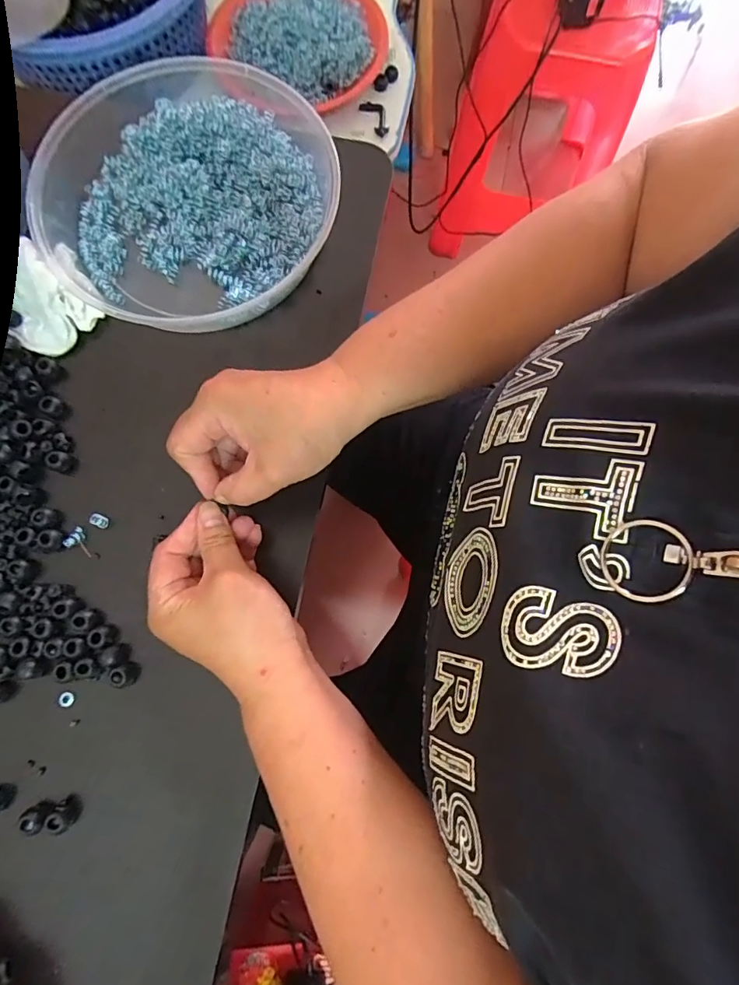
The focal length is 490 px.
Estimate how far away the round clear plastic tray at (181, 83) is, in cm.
37.9
